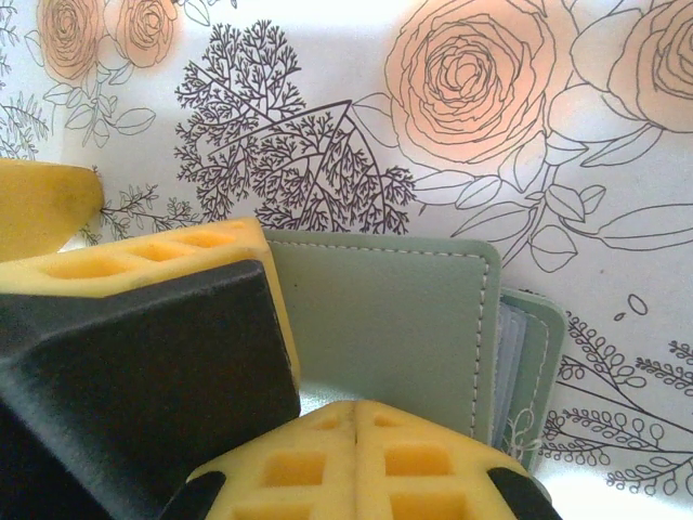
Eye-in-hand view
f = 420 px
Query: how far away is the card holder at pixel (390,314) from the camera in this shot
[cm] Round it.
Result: Roughly 9 cm
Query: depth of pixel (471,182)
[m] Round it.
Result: Roughly 0.09 m
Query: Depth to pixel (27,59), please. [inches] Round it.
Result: Roughly 7 in
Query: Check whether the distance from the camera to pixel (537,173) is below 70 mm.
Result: No
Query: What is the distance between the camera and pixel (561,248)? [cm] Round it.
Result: Roughly 9 cm
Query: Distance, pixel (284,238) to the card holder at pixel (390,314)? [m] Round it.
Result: Roughly 0.03 m
